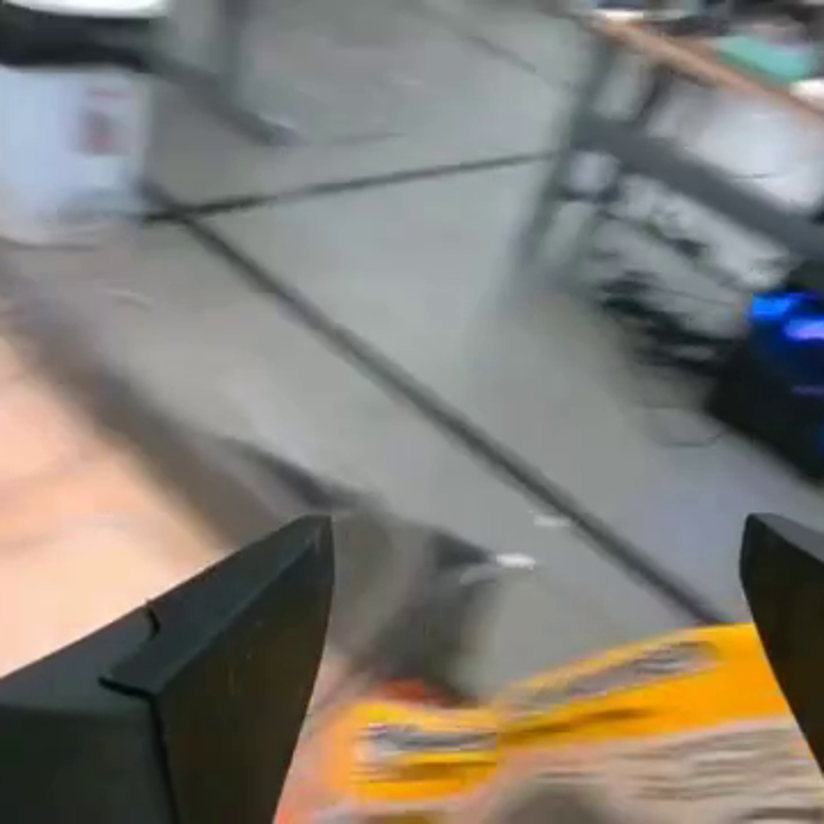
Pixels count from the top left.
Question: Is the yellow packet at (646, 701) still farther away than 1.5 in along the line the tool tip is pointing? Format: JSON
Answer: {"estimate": false}

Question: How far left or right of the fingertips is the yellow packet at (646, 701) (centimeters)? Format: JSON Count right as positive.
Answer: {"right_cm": 2.6}

